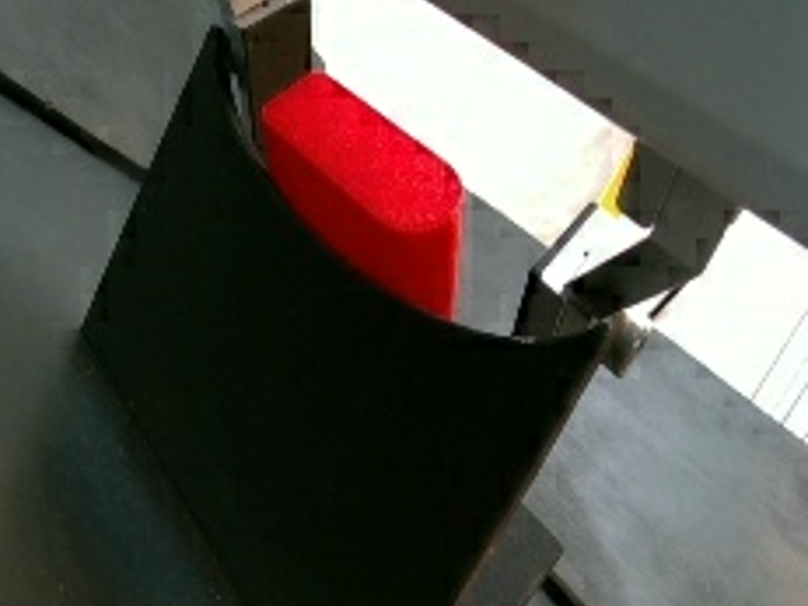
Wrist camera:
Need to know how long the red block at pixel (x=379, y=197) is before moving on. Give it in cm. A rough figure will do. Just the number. 5
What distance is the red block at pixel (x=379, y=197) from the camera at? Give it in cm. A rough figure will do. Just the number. 11
